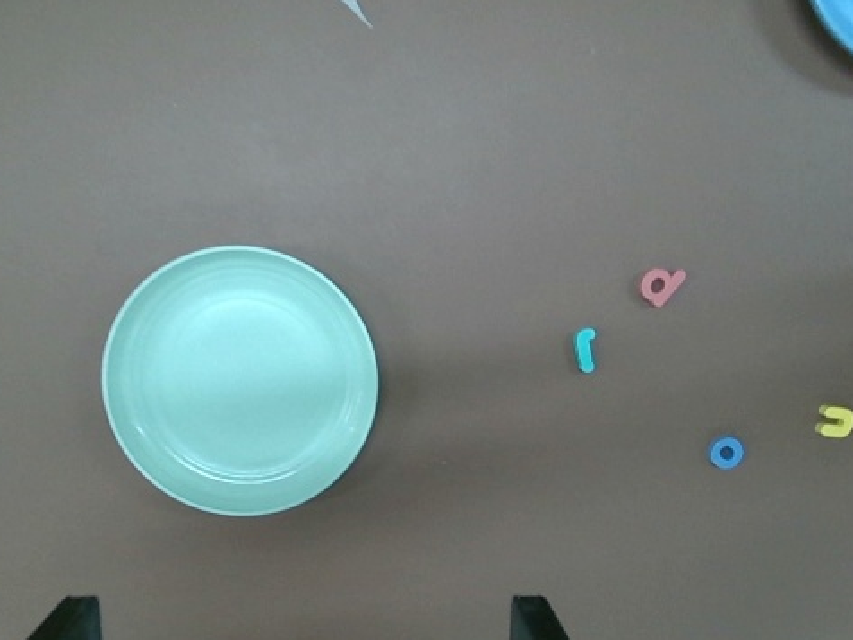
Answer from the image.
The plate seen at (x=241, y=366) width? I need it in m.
0.196 metres.
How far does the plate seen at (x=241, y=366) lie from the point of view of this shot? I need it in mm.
516 millimetres.
